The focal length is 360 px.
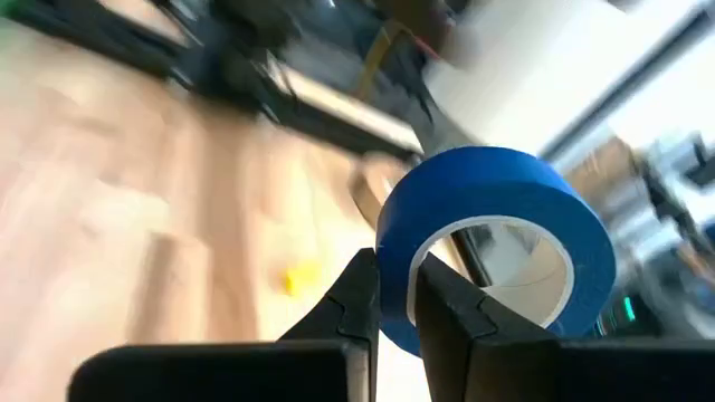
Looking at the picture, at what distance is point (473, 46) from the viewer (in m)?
0.348

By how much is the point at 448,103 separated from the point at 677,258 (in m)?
3.278

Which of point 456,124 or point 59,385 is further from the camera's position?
point 456,124

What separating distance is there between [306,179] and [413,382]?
0.857ft

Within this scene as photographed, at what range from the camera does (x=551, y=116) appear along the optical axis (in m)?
0.369

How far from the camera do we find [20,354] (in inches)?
7.70

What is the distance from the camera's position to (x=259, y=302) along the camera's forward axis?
0.991 ft

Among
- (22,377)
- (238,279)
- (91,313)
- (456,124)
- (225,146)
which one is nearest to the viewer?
(22,377)

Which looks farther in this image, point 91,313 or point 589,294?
point 91,313

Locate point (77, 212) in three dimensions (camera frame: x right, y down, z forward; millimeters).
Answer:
(-212, 8, 264)

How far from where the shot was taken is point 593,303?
9.1 centimetres

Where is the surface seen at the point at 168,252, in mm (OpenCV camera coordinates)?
(-156, 40, 284)

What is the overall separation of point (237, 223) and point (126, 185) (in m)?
0.096

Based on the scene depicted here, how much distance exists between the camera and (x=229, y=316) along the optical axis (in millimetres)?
278

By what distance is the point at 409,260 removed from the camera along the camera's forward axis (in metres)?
0.094

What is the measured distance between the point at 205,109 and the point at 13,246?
0.250m

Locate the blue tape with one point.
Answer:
[497,240]

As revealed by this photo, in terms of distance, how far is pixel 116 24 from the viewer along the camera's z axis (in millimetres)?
412
